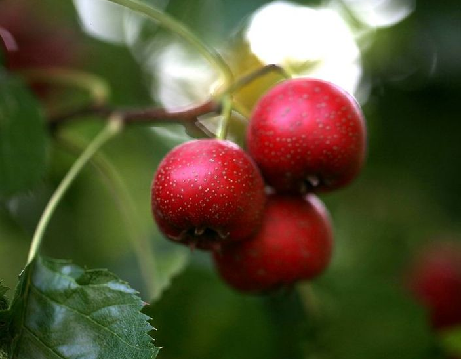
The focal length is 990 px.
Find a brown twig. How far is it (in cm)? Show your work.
Location: (143, 115)
Endpoints: (48, 119), (220, 110)
Size in the image = √((220 - 48)² + (119 - 110)²) = 172 px
True size ≈ 2.5 cm
Depth = focal length · true size / size in the image = 990 · 2.5 / 172 = 14.4 cm
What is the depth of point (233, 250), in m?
0.132
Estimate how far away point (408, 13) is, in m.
0.209
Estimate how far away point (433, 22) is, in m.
0.206
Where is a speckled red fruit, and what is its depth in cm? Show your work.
Location: (307, 136)
Endpoints: (252, 118), (363, 155)
Size in the image = √((363 - 252)² + (155 - 118)²) = 117 px
True size ≈ 1.5 cm
Depth = focal length · true size / size in the image = 990 · 1.5 / 117 = 12.7 cm
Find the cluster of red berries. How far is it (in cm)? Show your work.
Location: (269, 205)
Endpoints: (200, 248), (354, 100)
Size in the image = √((354 - 200)² + (248 - 100)²) = 214 px
True size ≈ 2.7 cm
Depth = focal length · true size / size in the image = 990 · 2.7 / 214 = 12.5 cm
